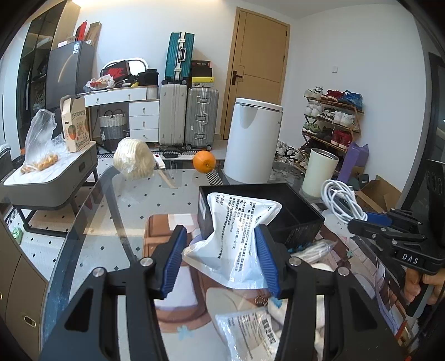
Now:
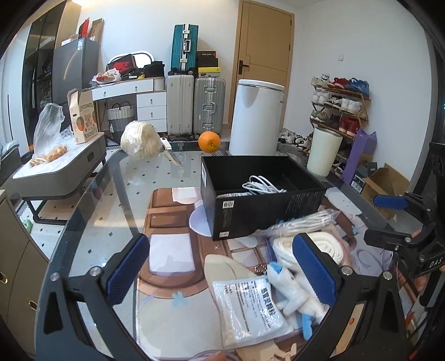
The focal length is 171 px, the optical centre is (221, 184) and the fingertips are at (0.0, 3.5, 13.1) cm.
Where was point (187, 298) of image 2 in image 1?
[192, 331]
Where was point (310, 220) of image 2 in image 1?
[309, 253]
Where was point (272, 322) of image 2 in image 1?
[273, 349]
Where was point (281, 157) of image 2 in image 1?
[279, 184]
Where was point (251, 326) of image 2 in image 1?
[254, 354]
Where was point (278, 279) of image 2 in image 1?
[278, 313]
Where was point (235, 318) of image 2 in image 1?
[239, 348]
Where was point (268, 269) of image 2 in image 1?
[269, 303]
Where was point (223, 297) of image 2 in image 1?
[227, 329]
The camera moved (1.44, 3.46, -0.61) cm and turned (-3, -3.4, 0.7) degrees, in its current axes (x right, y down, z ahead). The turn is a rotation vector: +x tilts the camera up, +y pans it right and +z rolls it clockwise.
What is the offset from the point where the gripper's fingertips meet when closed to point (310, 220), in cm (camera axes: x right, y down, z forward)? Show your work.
In image 1: (309, 253)
Lens distortion: too large to triangulate
Estimated depth ≈ 19.5 cm
Right of the camera ≈ 11.4 cm
Down from the camera ≈ 4.6 cm
From the fingertips = (right, down, depth) - fingertips = (11.4, 4.6, 19.5) - (0.0, 3.5, 13.1) = (11.4, 1.1, 6.4) cm
Between the fingers? no
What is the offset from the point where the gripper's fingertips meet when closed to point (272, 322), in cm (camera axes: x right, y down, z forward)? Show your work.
In image 1: (273, 349)
Lens distortion: too large to triangulate
Estimated depth ≈ 12.2 cm
Right of the camera ≈ 5.0 cm
Down from the camera ≈ 13.5 cm
From the fingertips = (right, down, depth) - fingertips = (5.0, 13.5, 12.2) - (0.0, 3.5, 13.1) = (5.0, 10.0, -0.9) cm
Between the fingers? no
